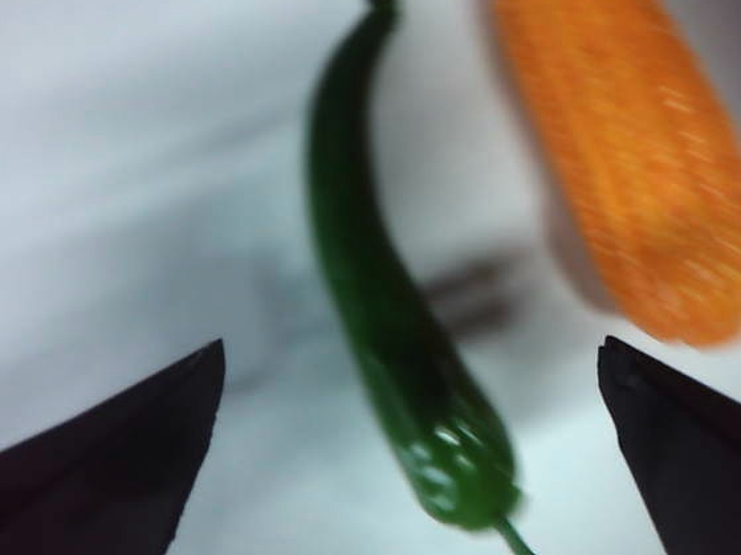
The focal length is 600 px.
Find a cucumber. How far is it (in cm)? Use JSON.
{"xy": [390, 303], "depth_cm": 15.8}
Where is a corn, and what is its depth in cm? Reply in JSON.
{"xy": [635, 146], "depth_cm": 15.5}
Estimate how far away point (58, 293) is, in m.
0.191
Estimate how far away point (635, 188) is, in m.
0.156
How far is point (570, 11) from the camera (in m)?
0.160
